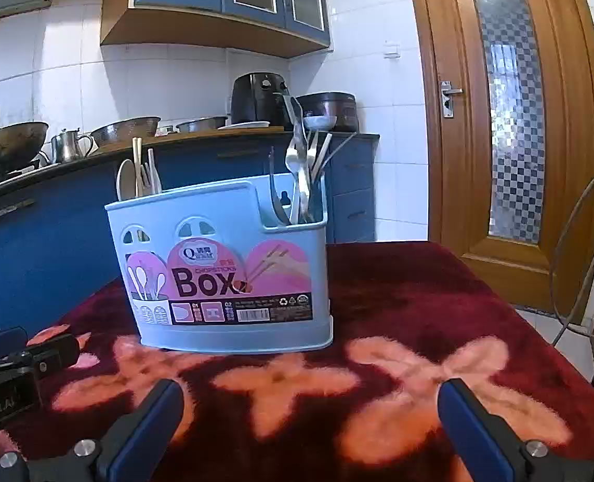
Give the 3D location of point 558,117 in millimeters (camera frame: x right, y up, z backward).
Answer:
(1088, 592, -948)

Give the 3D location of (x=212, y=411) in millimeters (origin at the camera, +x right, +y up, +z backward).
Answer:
(-56, -109, -180)

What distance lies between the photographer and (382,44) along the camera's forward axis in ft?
4.476

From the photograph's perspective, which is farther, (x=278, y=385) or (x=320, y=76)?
(x=320, y=76)

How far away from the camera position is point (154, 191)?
0.953 feet

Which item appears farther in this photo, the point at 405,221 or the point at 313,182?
the point at 405,221

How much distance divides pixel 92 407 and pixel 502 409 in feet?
0.941

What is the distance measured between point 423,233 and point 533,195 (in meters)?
0.598

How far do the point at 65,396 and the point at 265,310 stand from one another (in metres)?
0.190

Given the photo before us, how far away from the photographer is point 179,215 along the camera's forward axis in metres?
0.233

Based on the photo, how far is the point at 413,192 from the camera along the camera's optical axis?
1.505 metres

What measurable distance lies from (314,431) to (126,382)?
0.529 ft

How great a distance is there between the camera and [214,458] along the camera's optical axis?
141 millimetres

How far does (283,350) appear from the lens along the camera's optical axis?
0.257 meters

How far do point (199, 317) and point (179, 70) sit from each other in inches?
53.55

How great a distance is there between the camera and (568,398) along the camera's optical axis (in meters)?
0.136

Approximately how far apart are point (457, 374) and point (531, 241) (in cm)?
136.6

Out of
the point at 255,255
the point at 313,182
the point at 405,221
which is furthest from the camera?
the point at 405,221

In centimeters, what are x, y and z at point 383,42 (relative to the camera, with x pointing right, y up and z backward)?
(41.5, 103.2, -135.9)

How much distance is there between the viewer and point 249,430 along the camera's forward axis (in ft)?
0.532

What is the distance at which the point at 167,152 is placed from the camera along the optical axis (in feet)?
2.426

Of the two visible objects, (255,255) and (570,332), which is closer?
(255,255)

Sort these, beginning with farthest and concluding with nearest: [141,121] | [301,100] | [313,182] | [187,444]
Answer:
1. [301,100]
2. [141,121]
3. [313,182]
4. [187,444]
